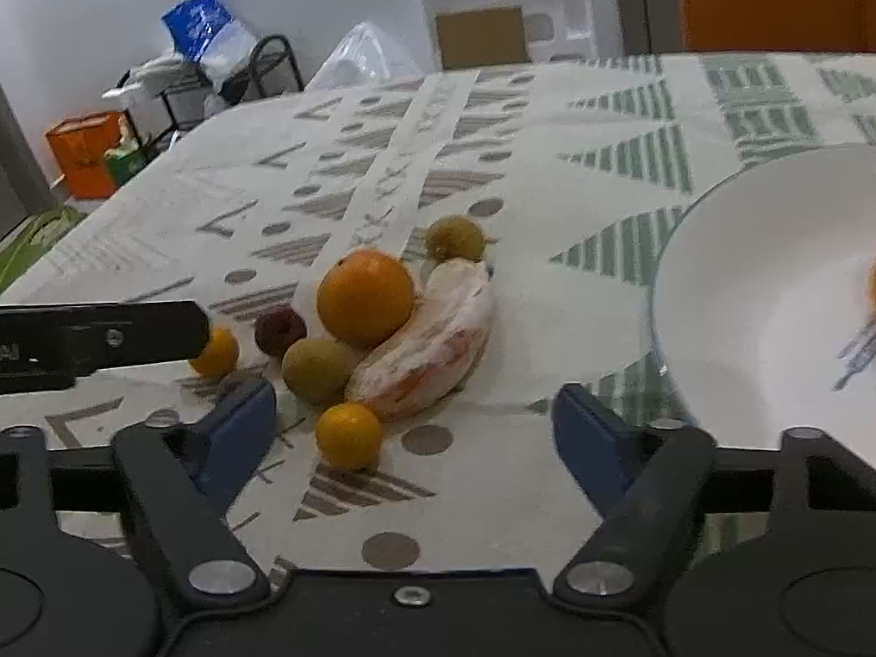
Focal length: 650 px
gripper aperture needed for the small orange at <348, 433>? Measure in centimetres.
Something like 2.4cm.
What is the depth value of the small orange at <348, 433>? Measure in centimetres.
21.9cm or so.
